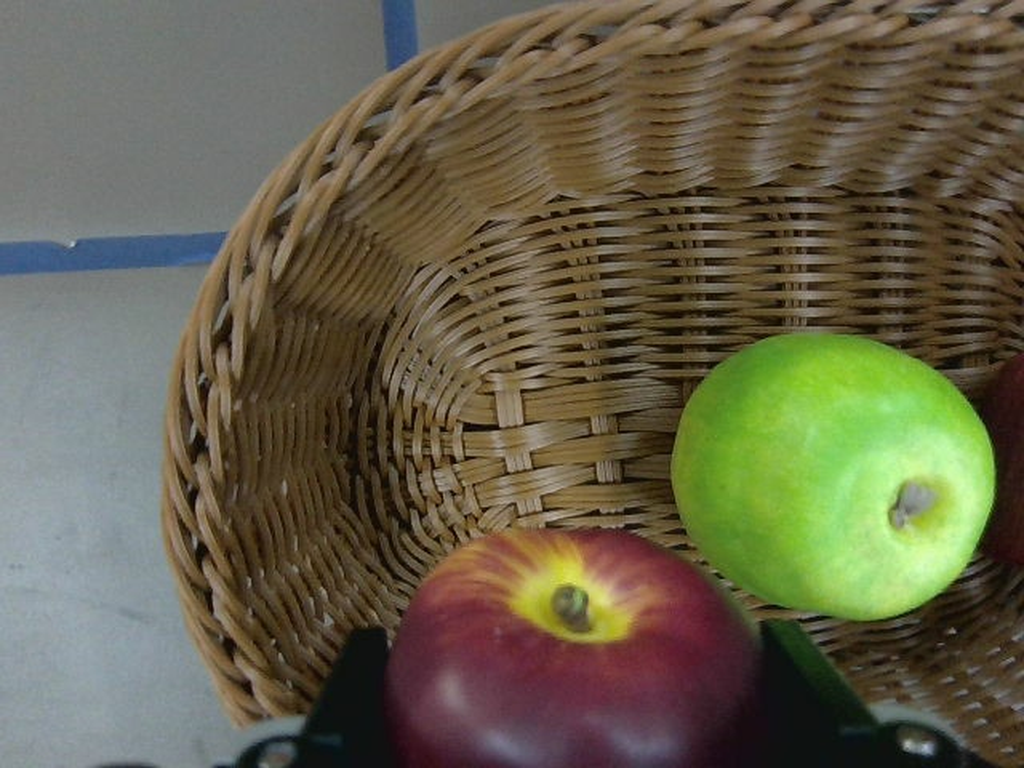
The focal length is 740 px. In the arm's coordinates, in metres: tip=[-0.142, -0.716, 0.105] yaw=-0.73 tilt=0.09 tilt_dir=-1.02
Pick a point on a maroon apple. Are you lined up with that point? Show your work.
Maroon apple: at (568, 671)
Spot straight below the gripper: (528, 519)
Gap right in the image ~ -0.006 m (measured in the arm's xy plane; from this camera angle, the point appears right of the landing spot)
Gap up in the image ~ 0.016 m (measured in the arm's xy plane; from this camera angle, the point appears below the landing spot)
Image right, in the arm's axes = (cos(yaw), sin(yaw)) = (cos(-0.73), sin(-0.73)) = (0.745, -0.667)
Image up, in the arm's axes = (-sin(yaw), cos(yaw)) = (0.667, 0.745)
Move = gap right * image right + gap up * image up = -0.006 * (0.745, -0.667) + 0.016 * (0.667, 0.745) = (0.006, 0.016) m
Target = tip + move = (-0.142, -0.716) + (0.006, 0.016) = (-0.136, -0.700) m
Distance to move = sqrt(0.006**2 + 0.016**2) = 0.017 m
Lined up (within 0.02 m)? 0.017 < 0.02, so yes
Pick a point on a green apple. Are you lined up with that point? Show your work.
Green apple: at (832, 474)
Spot straight below the gripper: (528, 519)
Gap right in the image ~ 0.067 m
Gap up in the image ~ 0.032 m
Image right, in the arm's axes = (cos(yaw), sin(yaw)) = (cos(-0.73), sin(-0.73)) = (0.745, -0.667)
Image up, in the arm's axes = (-sin(yaw), cos(yaw)) = (0.667, 0.745)
Move = gap right * image right + gap up * image up = 0.067 * (0.745, -0.667) + 0.032 * (0.667, 0.745) = (0.071, -0.021) m
Target = tip + move = (-0.142, -0.716) + (0.071, -0.021) = (-0.071, -0.737) m
Distance to move = sqrt(0.071**2 + (-0.021)**2) = 0.074 m
Lined up (within 0.02 m)? 0.074 >= 0.02, so no
